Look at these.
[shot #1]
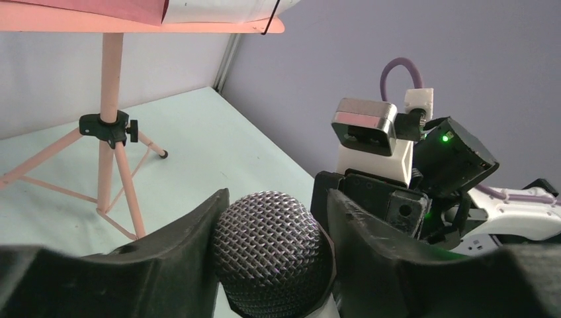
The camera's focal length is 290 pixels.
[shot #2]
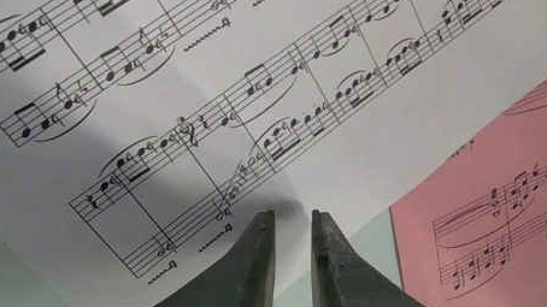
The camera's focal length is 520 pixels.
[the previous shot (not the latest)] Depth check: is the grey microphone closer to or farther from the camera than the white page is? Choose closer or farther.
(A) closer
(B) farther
(A) closer
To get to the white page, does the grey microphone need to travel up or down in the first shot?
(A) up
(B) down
(A) up
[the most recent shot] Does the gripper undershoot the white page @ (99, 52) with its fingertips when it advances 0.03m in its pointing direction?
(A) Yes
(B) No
(B) No
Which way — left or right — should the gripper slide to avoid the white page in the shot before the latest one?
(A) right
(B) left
(A) right
